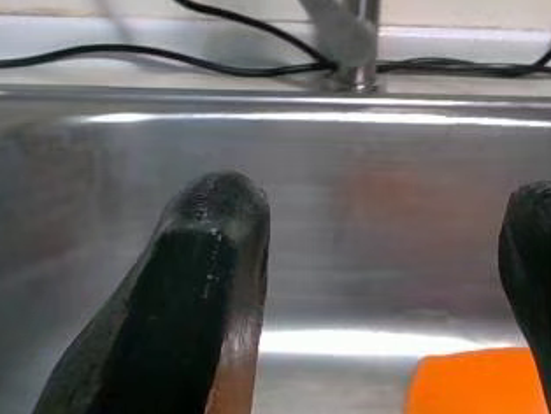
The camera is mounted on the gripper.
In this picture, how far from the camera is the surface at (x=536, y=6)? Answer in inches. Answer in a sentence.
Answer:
Judging by eye, the surface at (x=536, y=6) is 21.2 in from the camera.
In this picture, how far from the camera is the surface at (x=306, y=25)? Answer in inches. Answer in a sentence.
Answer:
Judging by eye, the surface at (x=306, y=25) is 21.2 in from the camera.
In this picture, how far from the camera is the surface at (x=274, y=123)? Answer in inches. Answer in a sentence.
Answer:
Judging by eye, the surface at (x=274, y=123) is 18.2 in from the camera.
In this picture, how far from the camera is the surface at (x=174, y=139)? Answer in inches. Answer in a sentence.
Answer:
Judging by eye, the surface at (x=174, y=139) is 18.0 in from the camera.
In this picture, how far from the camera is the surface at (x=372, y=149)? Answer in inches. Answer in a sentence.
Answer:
Judging by eye, the surface at (x=372, y=149) is 18.5 in from the camera.
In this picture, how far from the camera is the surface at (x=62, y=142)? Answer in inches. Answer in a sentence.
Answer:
Judging by eye, the surface at (x=62, y=142) is 17.2 in from the camera.
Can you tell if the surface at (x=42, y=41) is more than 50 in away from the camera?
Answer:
No.
